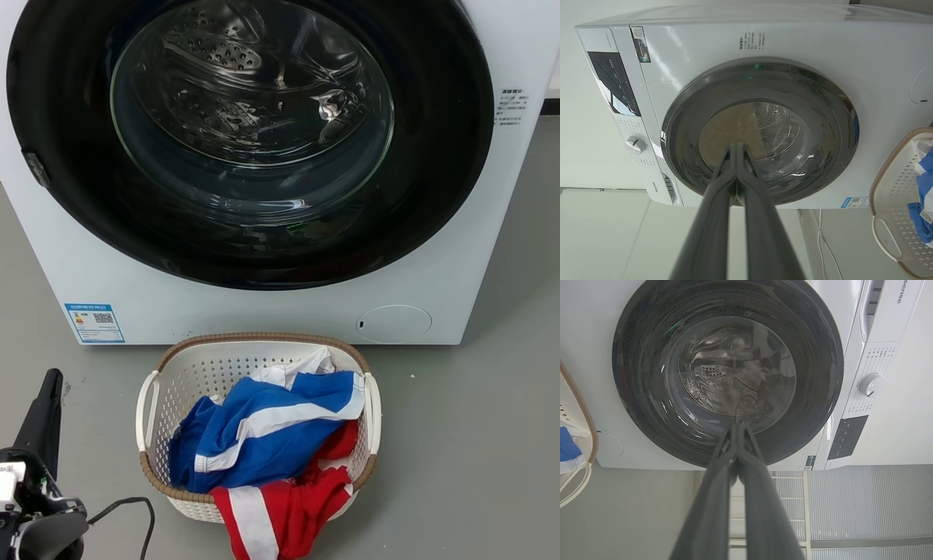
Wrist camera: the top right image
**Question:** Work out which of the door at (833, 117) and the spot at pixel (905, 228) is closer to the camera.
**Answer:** the door at (833, 117)

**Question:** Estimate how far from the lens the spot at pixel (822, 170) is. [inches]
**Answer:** 21.3 inches

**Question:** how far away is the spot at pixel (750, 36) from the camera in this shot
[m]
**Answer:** 0.349 metres

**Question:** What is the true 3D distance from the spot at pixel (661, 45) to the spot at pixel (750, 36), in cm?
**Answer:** 17.0 centimetres

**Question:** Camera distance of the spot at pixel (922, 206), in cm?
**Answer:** 43.8 centimetres

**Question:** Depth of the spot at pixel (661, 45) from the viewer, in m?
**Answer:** 0.352 metres

